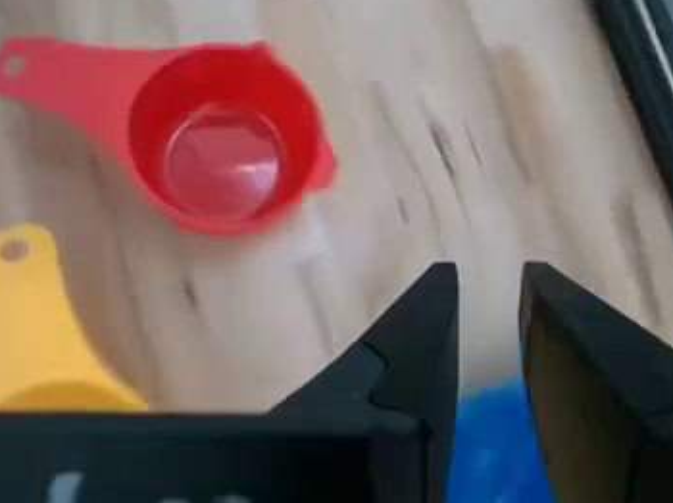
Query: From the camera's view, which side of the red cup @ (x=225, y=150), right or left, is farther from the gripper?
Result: left
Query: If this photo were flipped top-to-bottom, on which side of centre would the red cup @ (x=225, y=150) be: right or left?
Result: left
